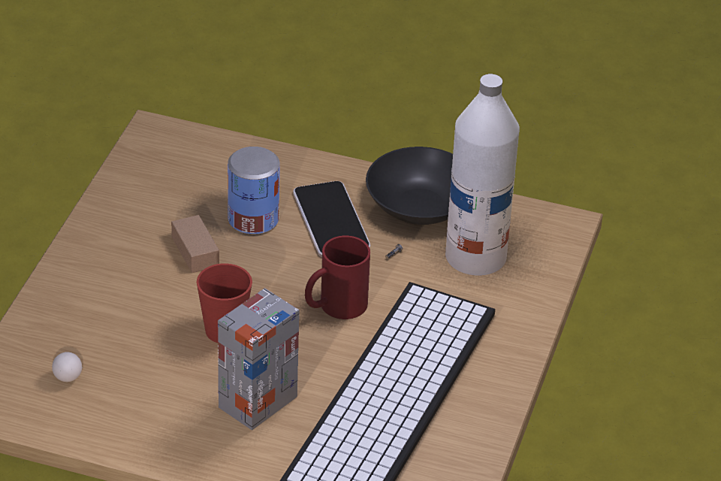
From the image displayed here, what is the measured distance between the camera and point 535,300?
331.4 cm

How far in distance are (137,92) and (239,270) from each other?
6.495ft

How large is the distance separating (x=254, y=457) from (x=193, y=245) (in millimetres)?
397

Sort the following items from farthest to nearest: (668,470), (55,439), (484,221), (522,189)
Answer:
(522,189) > (668,470) > (484,221) > (55,439)

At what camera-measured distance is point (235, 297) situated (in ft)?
10.37

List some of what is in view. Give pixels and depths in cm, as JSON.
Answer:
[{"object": "keyboard", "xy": [393, 389], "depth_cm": 314.2}]

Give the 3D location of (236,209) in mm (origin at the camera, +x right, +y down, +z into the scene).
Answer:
(-177, -45, 3374)

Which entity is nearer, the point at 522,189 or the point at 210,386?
the point at 210,386

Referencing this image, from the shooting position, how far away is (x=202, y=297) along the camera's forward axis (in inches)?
124.92

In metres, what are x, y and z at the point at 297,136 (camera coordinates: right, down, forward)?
(-0.135, -0.222, 5.032)

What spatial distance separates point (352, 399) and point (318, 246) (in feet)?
1.06

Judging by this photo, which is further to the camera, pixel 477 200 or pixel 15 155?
pixel 15 155

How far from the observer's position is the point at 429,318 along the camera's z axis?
325.2 cm

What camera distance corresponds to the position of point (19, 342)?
321.1 cm

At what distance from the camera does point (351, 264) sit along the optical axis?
129.36 inches

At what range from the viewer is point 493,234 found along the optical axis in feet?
10.84

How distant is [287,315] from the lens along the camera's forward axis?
3.04 metres

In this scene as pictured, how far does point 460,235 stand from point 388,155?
0.23 m
